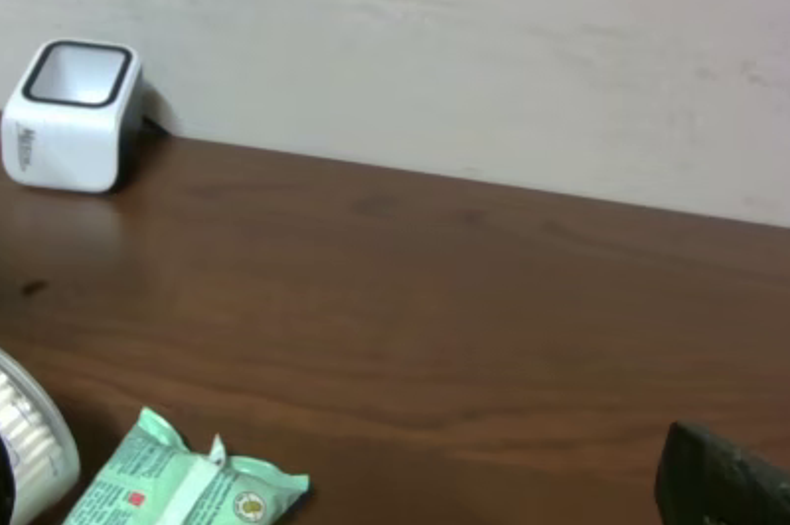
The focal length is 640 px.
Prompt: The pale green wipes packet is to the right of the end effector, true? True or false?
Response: false

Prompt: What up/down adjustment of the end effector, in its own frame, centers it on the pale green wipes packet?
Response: Approximately 116 millimetres down.

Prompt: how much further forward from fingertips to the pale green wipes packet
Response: That'd be 101 millimetres.

